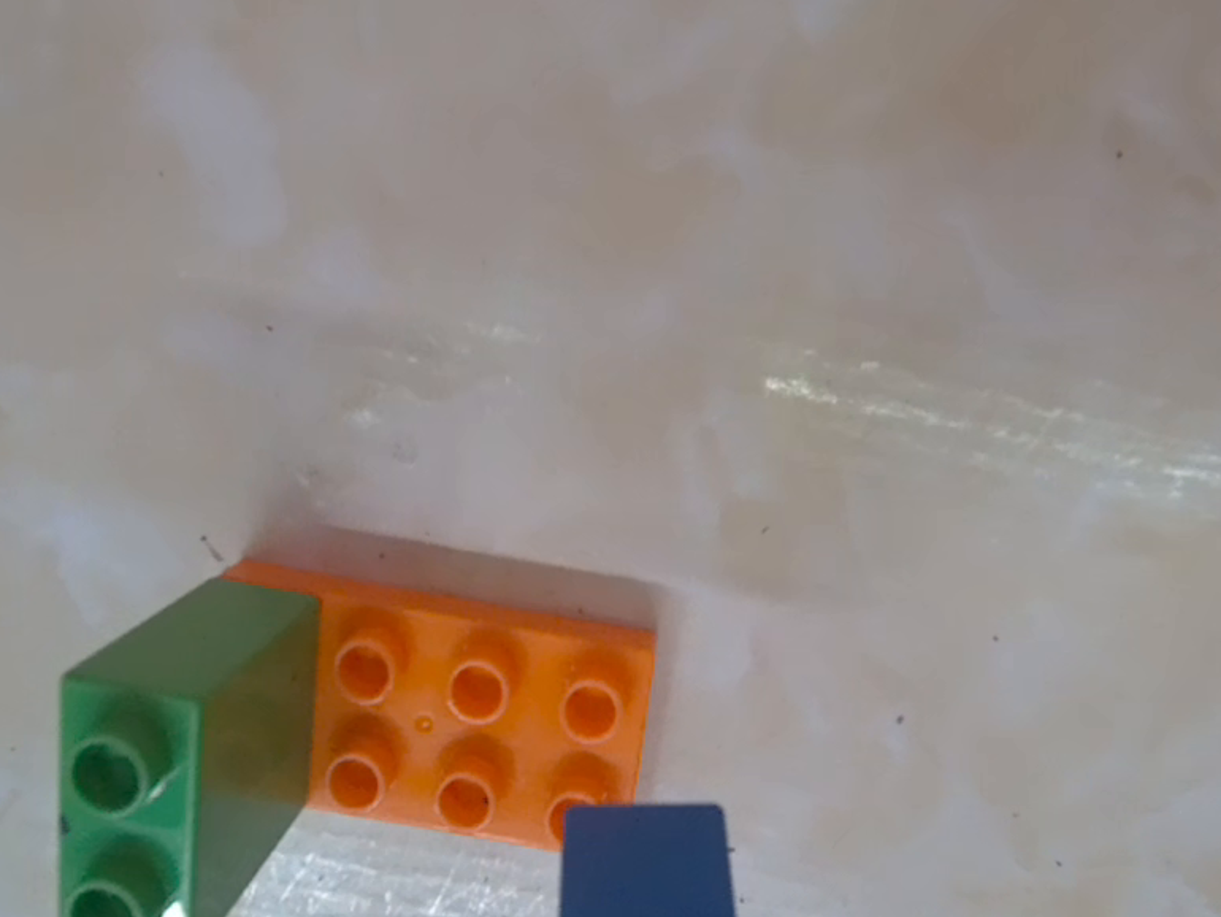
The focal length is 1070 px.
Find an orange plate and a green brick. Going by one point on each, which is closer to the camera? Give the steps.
Orange plate: pixel (479, 708), depth ≈ 15.0 cm
Green brick: pixel (194, 702), depth ≈ 11.5 cm
Comparison: 11.5 < 15.0
Closer to the camera: green brick
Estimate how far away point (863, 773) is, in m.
0.17
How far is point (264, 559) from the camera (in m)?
0.16
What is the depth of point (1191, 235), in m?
0.15
